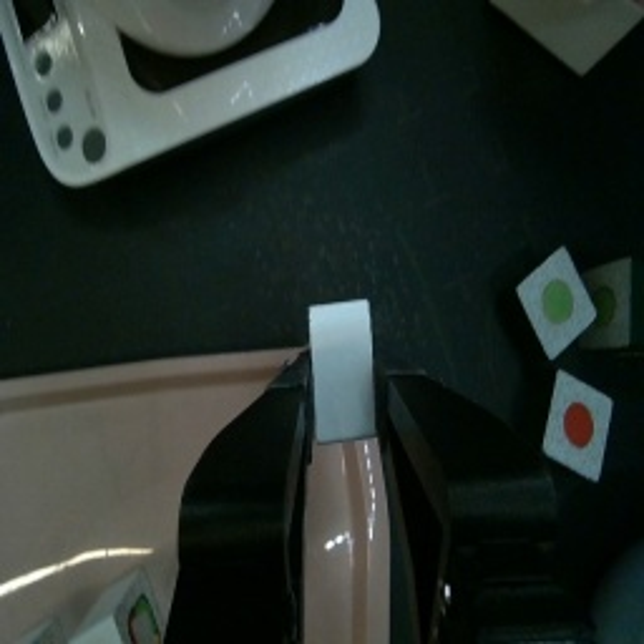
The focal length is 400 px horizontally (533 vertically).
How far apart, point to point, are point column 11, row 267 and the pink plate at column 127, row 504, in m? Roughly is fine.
Just about 0.11 metres.
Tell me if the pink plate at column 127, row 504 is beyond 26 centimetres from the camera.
nope
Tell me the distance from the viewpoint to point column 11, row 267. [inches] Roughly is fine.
That's 8 inches.
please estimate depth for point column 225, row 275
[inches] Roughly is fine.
Depth: 8 inches.
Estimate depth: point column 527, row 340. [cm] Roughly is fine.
Estimated at 23 centimetres.
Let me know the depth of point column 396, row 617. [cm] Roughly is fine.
I'd say 21 centimetres.
